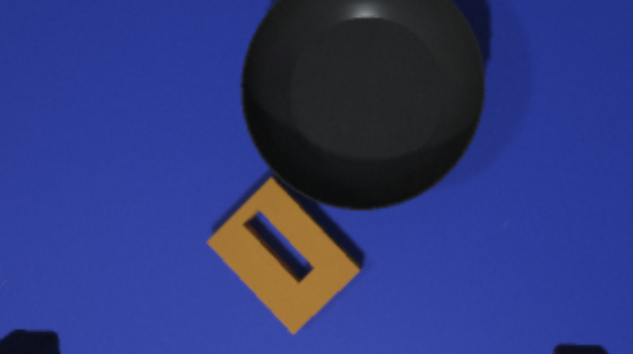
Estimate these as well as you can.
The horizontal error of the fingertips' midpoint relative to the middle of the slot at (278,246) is 5cm.
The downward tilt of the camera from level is 80 deg.
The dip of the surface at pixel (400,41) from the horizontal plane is 1 deg.
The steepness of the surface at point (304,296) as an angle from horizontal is 0 deg.
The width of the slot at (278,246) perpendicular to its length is 1cm.
